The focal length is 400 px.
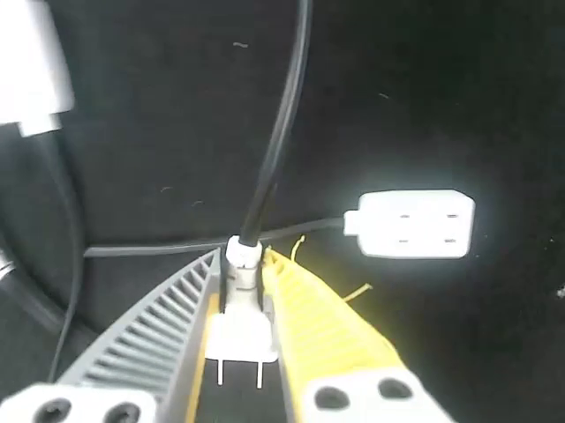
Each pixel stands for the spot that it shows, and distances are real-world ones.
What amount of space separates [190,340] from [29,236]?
0.522 feet

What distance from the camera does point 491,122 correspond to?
0.198m

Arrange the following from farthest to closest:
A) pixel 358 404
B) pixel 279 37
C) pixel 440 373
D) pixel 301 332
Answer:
pixel 440 373
pixel 279 37
pixel 301 332
pixel 358 404

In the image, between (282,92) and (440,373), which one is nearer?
(282,92)

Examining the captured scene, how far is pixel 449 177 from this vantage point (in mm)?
203

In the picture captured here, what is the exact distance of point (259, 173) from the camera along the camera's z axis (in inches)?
8.03

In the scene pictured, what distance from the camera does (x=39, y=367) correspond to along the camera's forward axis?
0.221m

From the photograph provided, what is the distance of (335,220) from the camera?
20.8cm

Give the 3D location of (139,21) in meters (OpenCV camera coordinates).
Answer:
(-0.063, -0.088, 0.192)

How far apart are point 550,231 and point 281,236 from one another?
138 millimetres

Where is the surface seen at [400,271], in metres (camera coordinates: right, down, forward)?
(0.068, 0.035, 0.212)

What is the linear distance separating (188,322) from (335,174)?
0.416ft

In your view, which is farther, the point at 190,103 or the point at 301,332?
the point at 190,103

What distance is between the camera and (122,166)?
0.203 meters

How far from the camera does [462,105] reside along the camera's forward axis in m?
0.197

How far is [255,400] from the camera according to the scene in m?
0.227

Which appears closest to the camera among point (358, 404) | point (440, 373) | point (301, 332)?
point (358, 404)

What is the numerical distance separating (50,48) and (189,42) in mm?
62

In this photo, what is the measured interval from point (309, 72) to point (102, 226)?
0.428ft

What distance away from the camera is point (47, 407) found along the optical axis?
68 millimetres

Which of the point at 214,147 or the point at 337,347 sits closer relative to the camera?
the point at 337,347

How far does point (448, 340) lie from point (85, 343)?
0.196 metres

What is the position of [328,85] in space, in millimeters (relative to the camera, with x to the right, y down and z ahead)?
(28, -59, 196)
